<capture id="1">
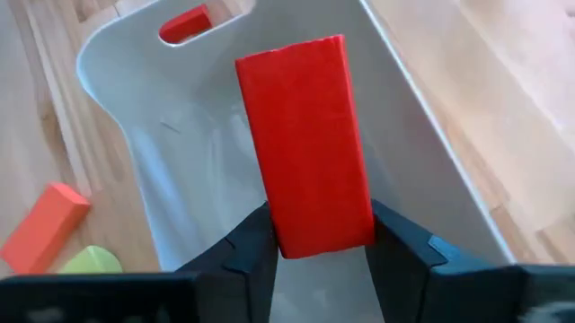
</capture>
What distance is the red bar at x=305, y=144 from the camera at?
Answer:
79 mm
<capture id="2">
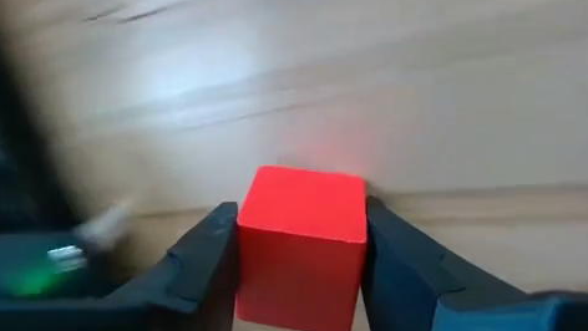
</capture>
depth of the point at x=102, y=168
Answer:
143 mm
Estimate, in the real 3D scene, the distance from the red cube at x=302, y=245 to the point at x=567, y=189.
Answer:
64 mm
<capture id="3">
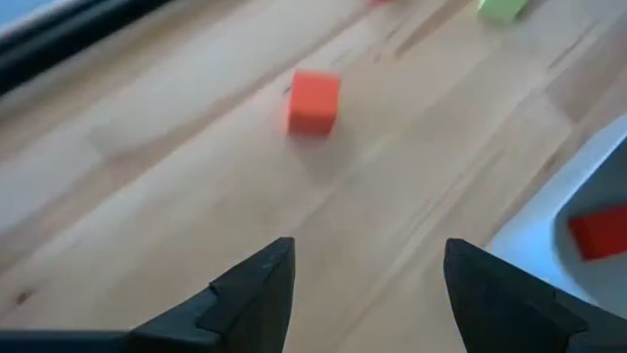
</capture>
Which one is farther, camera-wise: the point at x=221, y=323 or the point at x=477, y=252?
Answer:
the point at x=477, y=252
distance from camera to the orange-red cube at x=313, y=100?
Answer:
243 mm
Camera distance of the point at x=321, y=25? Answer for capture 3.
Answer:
301 mm
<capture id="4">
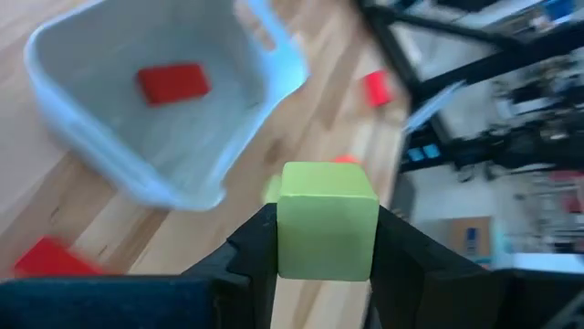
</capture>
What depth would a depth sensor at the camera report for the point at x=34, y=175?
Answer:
203 mm
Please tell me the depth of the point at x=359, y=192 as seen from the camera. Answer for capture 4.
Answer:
88 mm
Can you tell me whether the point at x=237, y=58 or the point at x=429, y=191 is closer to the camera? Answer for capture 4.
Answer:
the point at x=237, y=58
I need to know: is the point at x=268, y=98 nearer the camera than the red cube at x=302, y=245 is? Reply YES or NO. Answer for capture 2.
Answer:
NO
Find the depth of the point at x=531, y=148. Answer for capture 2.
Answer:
96 mm
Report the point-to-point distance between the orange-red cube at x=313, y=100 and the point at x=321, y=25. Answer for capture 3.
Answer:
91 mm
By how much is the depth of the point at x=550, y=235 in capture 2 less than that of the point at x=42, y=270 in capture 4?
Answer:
91 mm
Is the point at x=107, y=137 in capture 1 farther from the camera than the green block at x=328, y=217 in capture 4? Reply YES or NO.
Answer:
YES
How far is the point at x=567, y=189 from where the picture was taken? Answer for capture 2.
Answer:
98 mm
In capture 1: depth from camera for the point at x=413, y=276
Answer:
64 mm
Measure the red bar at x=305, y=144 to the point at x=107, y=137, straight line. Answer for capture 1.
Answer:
211 mm
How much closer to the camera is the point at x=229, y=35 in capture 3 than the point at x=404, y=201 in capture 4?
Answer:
2129 mm
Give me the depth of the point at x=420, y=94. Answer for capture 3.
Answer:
289 mm
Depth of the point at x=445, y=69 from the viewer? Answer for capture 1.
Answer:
195 mm
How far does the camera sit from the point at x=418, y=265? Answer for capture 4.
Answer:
64 mm
